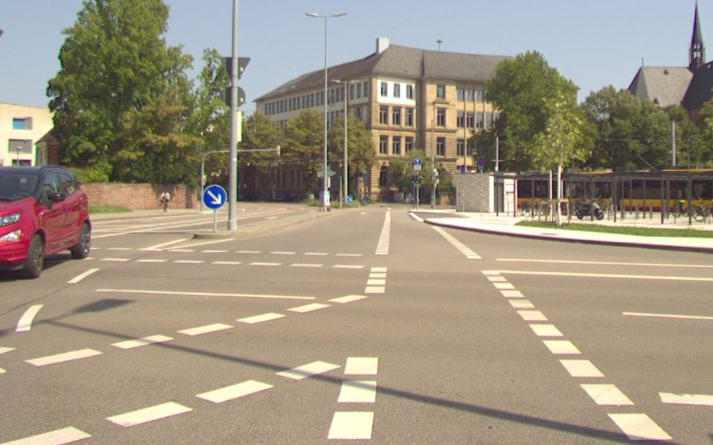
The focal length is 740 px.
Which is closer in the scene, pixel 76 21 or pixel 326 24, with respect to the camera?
pixel 326 24

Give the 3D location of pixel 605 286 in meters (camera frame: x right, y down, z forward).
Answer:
(3.57, 0.89, 10.60)

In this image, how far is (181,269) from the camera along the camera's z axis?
1290 centimetres

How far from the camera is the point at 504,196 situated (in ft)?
175

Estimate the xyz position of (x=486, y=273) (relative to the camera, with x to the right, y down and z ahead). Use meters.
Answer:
(2.11, 0.80, 12.05)

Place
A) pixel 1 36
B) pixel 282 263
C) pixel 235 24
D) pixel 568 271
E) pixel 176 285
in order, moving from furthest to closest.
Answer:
1. pixel 1 36
2. pixel 235 24
3. pixel 282 263
4. pixel 568 271
5. pixel 176 285

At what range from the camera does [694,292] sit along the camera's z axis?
390 inches

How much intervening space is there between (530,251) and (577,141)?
1350 cm

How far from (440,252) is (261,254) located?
153 inches

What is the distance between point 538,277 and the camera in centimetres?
1148

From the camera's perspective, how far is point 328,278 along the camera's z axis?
11.4 m

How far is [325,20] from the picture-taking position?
4631 centimetres

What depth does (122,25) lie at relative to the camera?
74.1m

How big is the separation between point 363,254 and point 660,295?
710 centimetres

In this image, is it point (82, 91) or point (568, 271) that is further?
point (82, 91)

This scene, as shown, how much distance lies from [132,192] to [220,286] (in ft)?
188

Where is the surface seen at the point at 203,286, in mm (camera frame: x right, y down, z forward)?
(-2157, 858, 10725)

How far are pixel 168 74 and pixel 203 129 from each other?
6461 millimetres

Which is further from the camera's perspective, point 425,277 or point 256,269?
point 256,269

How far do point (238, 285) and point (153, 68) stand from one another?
64.4 meters

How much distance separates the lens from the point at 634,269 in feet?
40.9

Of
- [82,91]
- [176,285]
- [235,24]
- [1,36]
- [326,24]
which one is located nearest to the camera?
[176,285]

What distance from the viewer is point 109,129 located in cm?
7208
